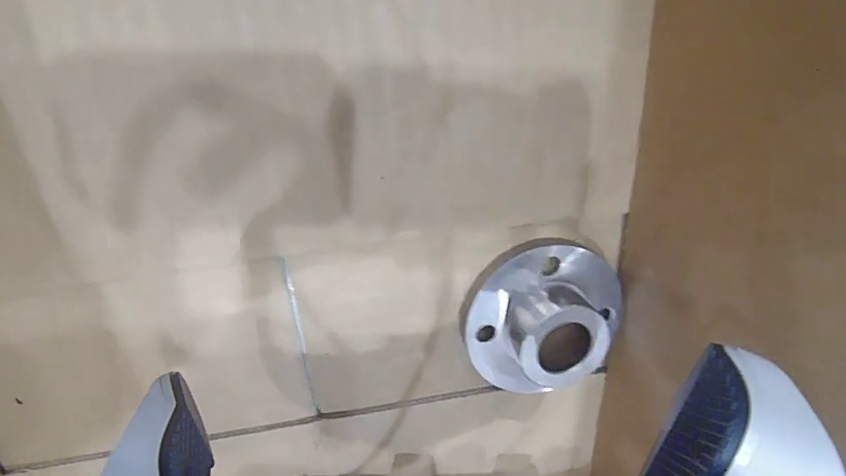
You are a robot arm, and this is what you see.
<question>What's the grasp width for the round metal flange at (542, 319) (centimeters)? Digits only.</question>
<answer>5.6</answer>
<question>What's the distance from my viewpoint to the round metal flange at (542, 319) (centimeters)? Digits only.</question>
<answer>16.1</answer>
